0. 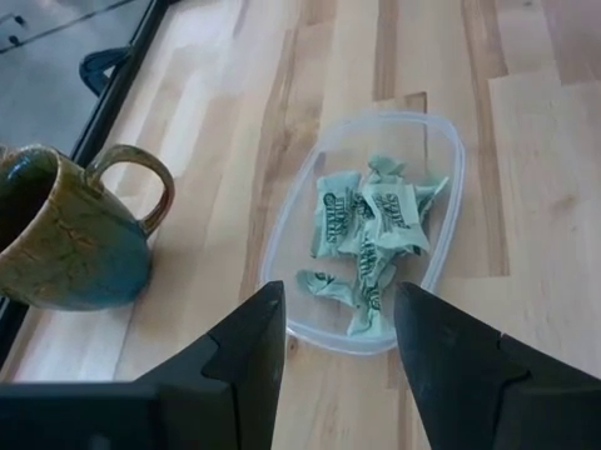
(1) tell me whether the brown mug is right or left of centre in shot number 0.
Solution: left
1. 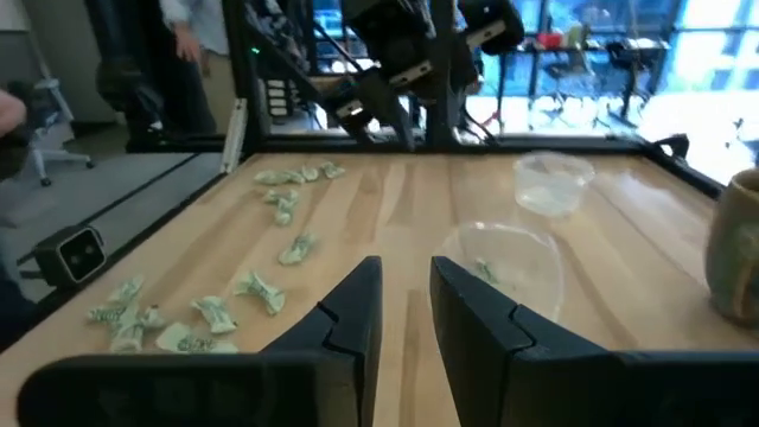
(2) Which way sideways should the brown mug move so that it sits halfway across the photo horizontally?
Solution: left
